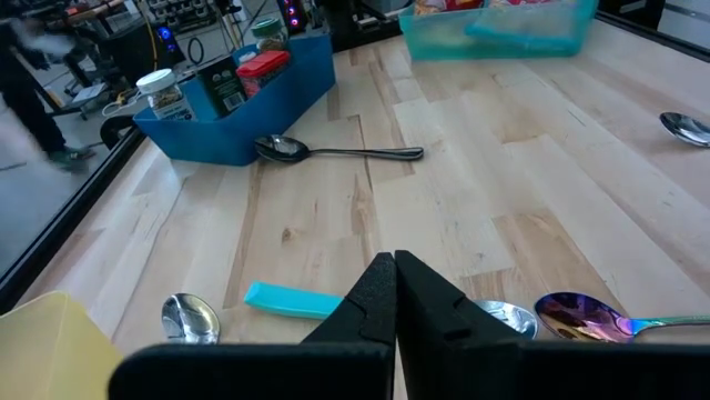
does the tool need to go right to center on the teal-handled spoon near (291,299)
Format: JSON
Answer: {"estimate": false}
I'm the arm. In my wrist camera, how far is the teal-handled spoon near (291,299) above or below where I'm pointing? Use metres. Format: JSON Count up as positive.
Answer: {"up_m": -0.094}
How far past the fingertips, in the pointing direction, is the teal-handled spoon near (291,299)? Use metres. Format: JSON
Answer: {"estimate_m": 0.117}
